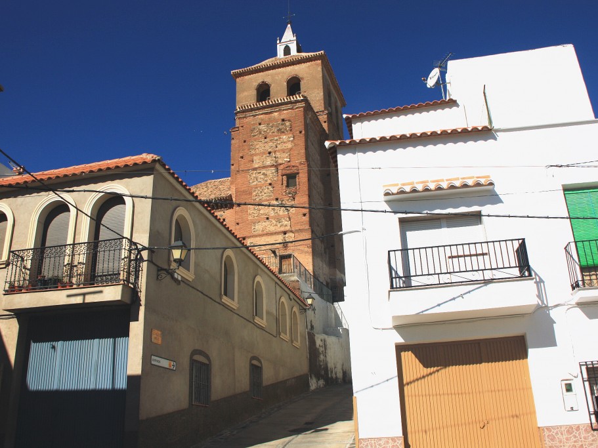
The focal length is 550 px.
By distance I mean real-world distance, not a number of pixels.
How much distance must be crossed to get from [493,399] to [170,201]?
7.79 metres

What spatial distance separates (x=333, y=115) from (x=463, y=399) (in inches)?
1419

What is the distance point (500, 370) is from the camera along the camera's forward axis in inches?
383

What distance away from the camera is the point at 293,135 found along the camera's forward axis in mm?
35842

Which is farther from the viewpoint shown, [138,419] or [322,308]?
[322,308]

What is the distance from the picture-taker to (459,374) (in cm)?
981

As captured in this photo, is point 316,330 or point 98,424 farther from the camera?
point 316,330

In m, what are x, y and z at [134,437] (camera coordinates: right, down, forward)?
(-2.94, 3.82, 9.76)

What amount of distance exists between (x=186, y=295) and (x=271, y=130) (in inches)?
993

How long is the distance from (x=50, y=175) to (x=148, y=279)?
3489 mm

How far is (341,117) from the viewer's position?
46.3 metres

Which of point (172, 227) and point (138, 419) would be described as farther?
point (172, 227)

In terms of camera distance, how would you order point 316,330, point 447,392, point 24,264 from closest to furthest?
point 447,392, point 24,264, point 316,330

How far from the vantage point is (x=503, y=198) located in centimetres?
1058

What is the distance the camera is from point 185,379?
1209 cm

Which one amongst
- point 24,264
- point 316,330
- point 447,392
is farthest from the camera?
point 316,330

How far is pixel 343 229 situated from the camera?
11.0m

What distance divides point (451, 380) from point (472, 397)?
0.46 metres

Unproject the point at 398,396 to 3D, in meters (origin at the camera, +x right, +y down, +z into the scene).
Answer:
(1.74, 3.03, 9.63)

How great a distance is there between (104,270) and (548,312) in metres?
8.49

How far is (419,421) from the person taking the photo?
961cm

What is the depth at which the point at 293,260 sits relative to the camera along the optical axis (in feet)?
99.0

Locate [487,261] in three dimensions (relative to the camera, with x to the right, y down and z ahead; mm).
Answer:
(3489, 693, 10188)
